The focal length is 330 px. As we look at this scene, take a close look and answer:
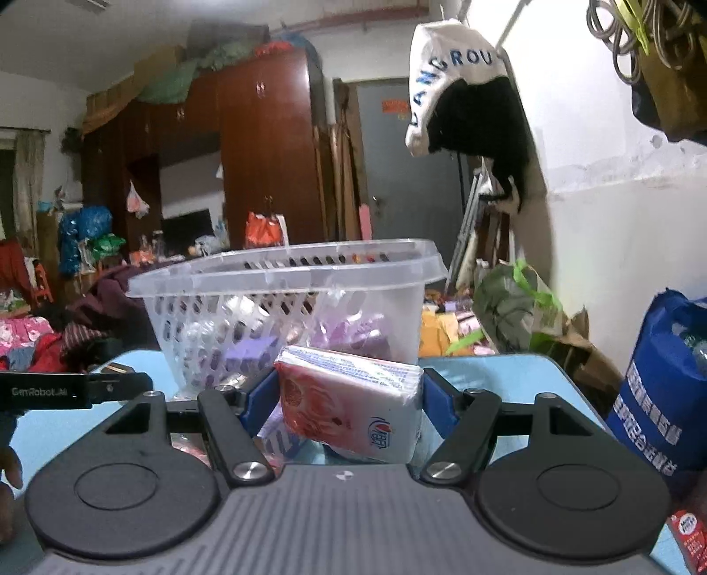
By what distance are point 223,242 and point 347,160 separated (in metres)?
1.224

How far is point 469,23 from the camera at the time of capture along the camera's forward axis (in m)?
1.160

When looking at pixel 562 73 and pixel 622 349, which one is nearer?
pixel 622 349

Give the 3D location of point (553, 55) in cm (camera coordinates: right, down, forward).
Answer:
(60.8, -72.1, 64.3)

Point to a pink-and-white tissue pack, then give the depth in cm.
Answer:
[349, 407], 11.9 cm

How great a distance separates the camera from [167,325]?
0.269 meters

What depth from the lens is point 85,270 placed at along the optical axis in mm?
2284

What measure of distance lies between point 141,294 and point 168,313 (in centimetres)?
3.2

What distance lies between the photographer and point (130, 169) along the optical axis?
2511 mm

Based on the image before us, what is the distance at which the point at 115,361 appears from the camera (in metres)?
0.397

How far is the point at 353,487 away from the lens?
0.173 ft

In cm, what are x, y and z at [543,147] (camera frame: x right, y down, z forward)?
(66.2, -50.9, 90.7)

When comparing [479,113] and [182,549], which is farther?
[479,113]

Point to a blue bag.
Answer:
(659, 385)

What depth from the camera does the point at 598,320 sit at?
0.699 meters

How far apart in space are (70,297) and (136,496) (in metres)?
3.493

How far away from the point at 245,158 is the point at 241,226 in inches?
21.05

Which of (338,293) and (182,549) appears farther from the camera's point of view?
(338,293)

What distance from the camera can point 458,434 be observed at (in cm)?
7.0
